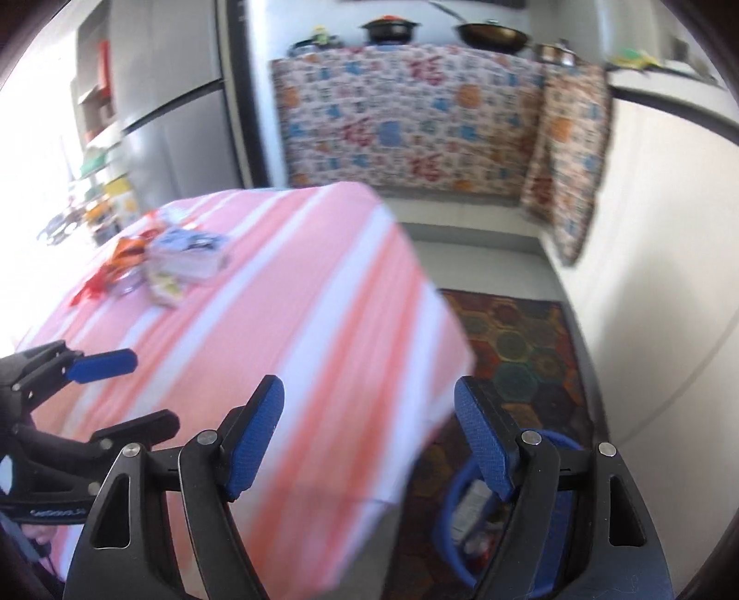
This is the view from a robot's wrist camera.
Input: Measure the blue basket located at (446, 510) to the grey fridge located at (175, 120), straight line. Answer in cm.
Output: approx. 161.3 cm
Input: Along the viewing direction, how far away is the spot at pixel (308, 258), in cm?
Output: approx. 27.1 cm
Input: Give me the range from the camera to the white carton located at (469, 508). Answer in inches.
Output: approx. 15.8 in
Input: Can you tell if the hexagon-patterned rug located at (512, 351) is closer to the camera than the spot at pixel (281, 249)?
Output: nope
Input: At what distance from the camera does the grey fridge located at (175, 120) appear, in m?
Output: approx. 0.852 m
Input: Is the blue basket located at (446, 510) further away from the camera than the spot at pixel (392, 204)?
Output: nope
